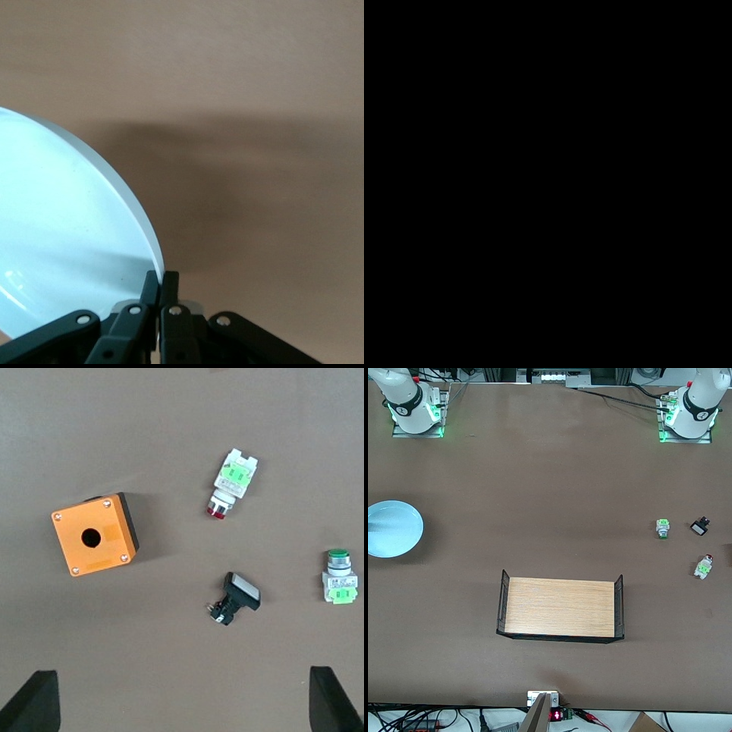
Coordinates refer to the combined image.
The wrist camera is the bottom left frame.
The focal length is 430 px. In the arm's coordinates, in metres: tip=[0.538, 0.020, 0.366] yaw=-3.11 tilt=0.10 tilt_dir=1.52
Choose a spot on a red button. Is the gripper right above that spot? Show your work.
Red button: at (231, 482)
Going straight down, the gripper lands at: (207, 512)
Error right in the picture ≈ 0.029 m
Error up in the picture ≈ 0.040 m
Picture right, in the arm's axes = (cos(yaw), sin(yaw)) = (cos(-3.11), sin(-3.11)) = (-1.000, -0.032)
Picture up, in the arm's axes = (-sin(yaw), cos(yaw)) = (0.032, -1.000)
Move = error right × picture right + error up × picture up = 0.029 × (-1.000, -0.032) + 0.040 × (0.032, -1.000) = (-0.028, -0.041) m
Target = tip + move = (0.538, 0.020) + (-0.028, -0.041) = (0.510, -0.021) m
Length of the move = √((-0.028)² + (-0.041)²) = 0.050 m
Lined up (within 0.02 m)? 0.050 ≥ 0.02, so no
